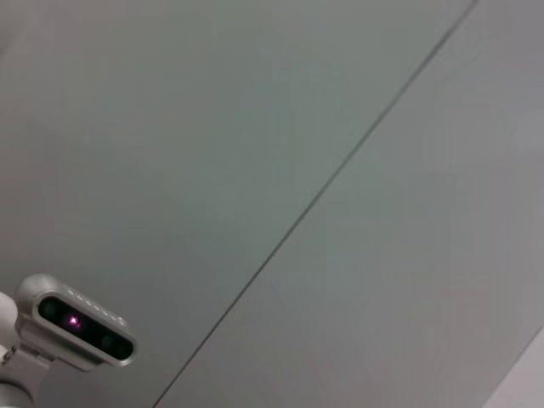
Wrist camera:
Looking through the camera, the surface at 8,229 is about 60.8 centimeters away.
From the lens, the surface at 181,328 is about 66.3 centimeters away.
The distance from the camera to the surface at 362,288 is 70.4 centimeters.
